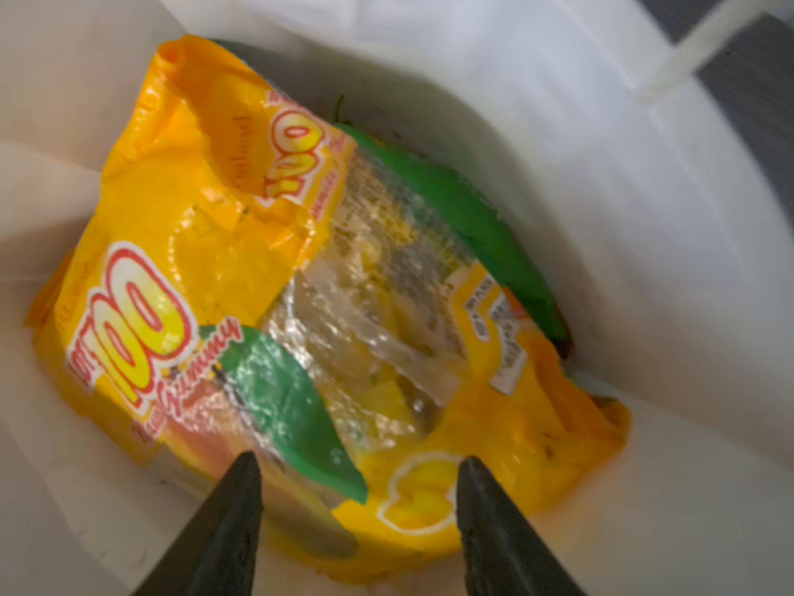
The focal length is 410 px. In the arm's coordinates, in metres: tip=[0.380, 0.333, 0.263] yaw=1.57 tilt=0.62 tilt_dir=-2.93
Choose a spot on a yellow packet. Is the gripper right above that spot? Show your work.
Yellow packet: pixel (189, 225)
Where the gripper would land: (361, 455)
Gap right in the image: about -0.038 m
Gap up in the image: about 0.055 m
Image right, in the arm's axes = (cos(yaw), sin(yaw)) = (cos(1.57), sin(1.57)) = (0.001, 1.000)
Image up, in the arm's axes = (-sin(yaw), cos(yaw)) = (-1.000, 0.001)
Move = gap right * image right + gap up * image up = -0.038 * (0.001, 1.000) + 0.055 * (-1.000, 0.001) = (-0.055, -0.038) m
Goal = tip + move = (0.380, 0.333) + (-0.055, -0.038) = (0.325, 0.295) m
Length of the move = sqrt((-0.055)^2 + (-0.038)^2) = 0.067 m
Lined up (within 0.02 m)? 0.067 >= 0.02, so no
